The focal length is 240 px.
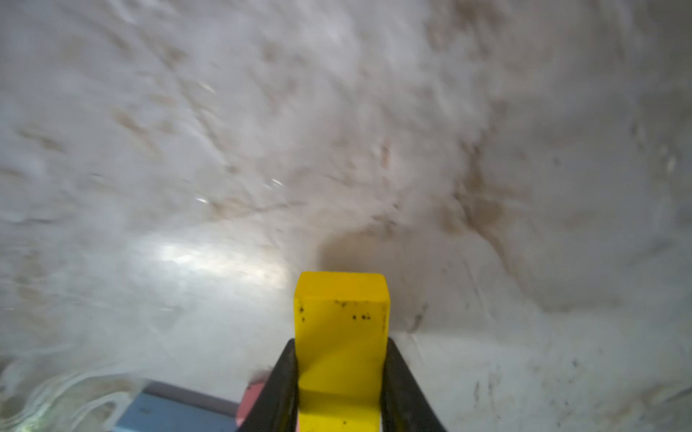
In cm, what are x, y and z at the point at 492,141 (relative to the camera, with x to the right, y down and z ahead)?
(5.1, -2.3, 8.2)

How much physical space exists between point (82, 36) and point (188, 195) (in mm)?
53

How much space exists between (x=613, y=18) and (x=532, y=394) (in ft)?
0.46

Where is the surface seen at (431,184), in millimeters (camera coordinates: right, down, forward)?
(32, -10, 86)

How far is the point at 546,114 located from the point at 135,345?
0.606ft

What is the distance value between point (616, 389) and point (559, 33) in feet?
0.48

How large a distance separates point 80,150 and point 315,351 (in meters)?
0.10

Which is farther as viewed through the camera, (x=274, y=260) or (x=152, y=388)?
(x=152, y=388)

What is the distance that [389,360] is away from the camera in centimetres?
8.0

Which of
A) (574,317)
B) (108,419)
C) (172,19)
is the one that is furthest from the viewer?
(108,419)

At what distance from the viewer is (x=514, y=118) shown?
0.08m

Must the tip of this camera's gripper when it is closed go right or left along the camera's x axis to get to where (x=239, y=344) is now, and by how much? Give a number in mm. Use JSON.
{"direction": "left", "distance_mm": 46}

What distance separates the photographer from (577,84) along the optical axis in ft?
0.25

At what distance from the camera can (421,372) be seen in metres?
0.11

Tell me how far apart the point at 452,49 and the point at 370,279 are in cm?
7.3

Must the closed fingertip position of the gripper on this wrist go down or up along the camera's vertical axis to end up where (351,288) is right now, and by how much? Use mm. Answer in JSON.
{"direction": "up", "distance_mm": 28}

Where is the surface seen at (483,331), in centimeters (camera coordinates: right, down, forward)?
(6.1, 4.7, 10.4)

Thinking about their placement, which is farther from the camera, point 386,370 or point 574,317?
point 574,317

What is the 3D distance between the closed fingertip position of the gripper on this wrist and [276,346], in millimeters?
32

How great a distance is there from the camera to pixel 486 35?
0.07m

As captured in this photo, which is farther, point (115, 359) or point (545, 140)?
point (115, 359)

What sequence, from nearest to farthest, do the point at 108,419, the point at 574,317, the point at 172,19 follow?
1. the point at 172,19
2. the point at 574,317
3. the point at 108,419

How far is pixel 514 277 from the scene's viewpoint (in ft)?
0.32

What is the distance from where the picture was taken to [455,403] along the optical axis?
0.379ft

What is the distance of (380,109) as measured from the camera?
80mm

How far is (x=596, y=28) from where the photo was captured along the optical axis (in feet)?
0.23

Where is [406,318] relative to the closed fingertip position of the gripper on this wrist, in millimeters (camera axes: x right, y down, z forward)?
(27, -9, 7)
